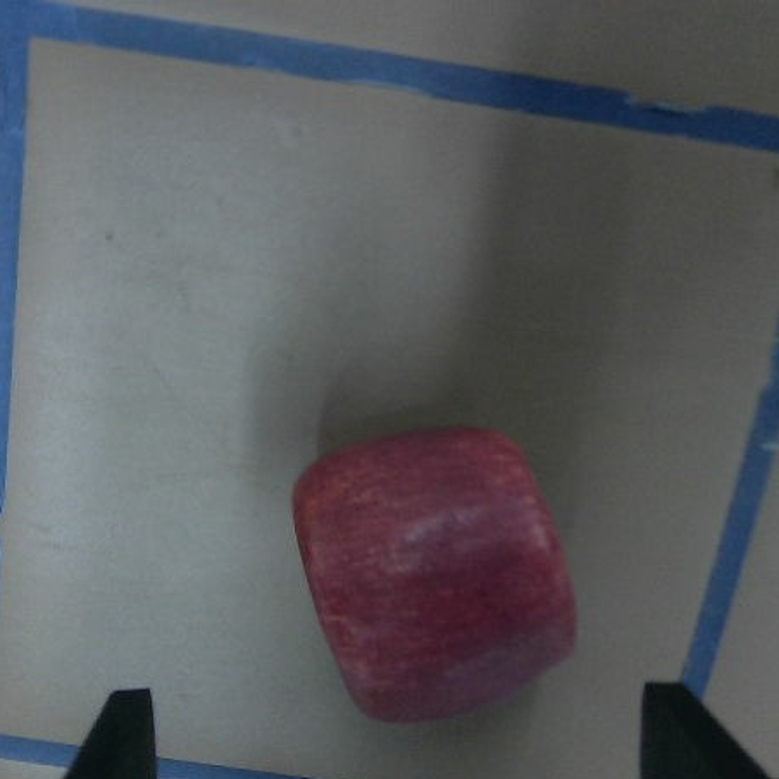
hand-frame displacement to the dark maroon apple: Right by 1.3 centimetres, then up by 1.7 centimetres, then forward by 3.9 centimetres.
